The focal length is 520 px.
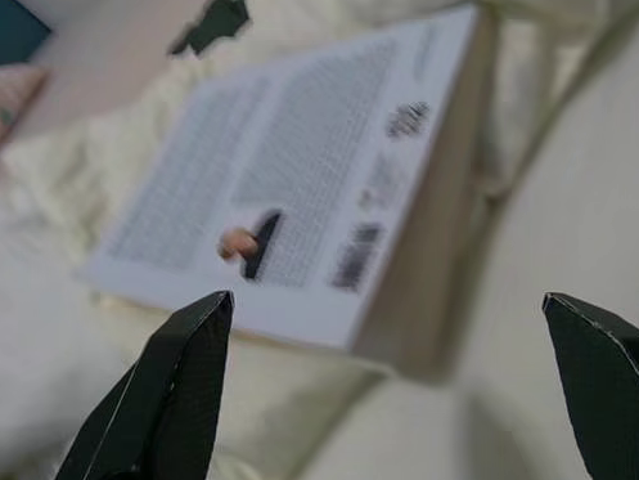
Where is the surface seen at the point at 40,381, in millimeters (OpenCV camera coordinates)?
(-151, 77, 288)

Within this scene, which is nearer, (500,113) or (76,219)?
(500,113)

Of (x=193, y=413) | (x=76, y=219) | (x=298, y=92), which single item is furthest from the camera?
(x=76, y=219)

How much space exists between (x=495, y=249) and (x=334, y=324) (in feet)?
0.214

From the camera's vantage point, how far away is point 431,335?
172 mm

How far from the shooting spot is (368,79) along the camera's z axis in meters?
0.196

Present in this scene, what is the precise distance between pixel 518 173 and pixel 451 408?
8.8cm

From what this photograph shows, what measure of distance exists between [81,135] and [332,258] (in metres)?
0.246

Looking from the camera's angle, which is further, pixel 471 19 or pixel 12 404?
pixel 12 404

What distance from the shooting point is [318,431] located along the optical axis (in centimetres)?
18.1

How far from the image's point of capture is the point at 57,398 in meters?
0.284

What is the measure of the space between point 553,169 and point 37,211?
0.312 metres

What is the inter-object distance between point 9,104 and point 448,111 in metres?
1.337

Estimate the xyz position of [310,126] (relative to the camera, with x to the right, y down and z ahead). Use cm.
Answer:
(-0.3, -4.5, 20.5)

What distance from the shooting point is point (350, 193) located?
0.578 ft

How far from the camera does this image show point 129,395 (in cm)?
7.5

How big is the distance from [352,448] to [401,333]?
44mm

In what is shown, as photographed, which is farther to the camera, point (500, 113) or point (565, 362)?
point (500, 113)

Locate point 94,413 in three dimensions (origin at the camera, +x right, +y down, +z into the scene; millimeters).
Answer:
(-32, 24, 74)

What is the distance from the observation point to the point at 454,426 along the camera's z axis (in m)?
0.154

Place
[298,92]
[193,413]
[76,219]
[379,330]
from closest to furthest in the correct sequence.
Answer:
[193,413], [379,330], [298,92], [76,219]

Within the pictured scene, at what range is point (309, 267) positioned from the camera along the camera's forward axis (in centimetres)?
17.3

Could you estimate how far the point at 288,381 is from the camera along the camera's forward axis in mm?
178
